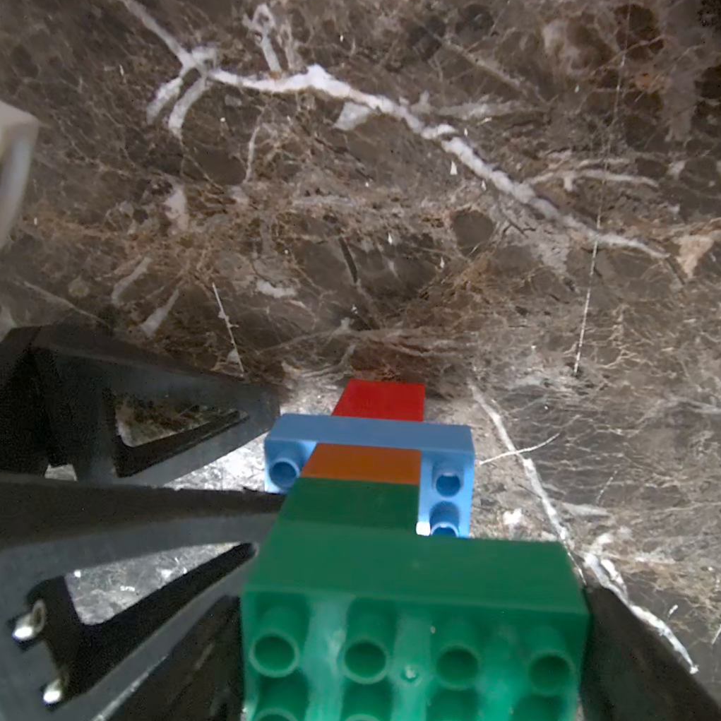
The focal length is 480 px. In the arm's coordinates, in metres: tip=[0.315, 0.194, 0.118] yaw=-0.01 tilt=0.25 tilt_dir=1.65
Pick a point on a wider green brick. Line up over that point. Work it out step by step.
Wider green brick: pixel (414, 651)
Spot straight below the gripper: (419, 616)
Gap right in the image ≈ -0.001 m
Gap up in the image ≈ 0.001 m
Image right, in the arm's axes = (cos(yaw), sin(yaw)) = (cos(-0.01), sin(-0.01)) = (1.000, -0.010)
Image up, in the arm's axes = (-sin(yaw), cos(yaw)) = (0.010, 1.000)
Move = gap right × image right + gap up × image up = -0.001 × (1.000, -0.010) + 0.001 × (0.010, 1.000) = (-0.001, 0.001) m
Goal = tip + move = (0.315, 0.194) + (-0.001, 0.001) = (0.314, 0.195) m
Length of the move = √((-0.001)² + 0.001²) = 0.001 m
Lined up to begin with (within 0.02 m)? 0.001 < 0.02, so yes
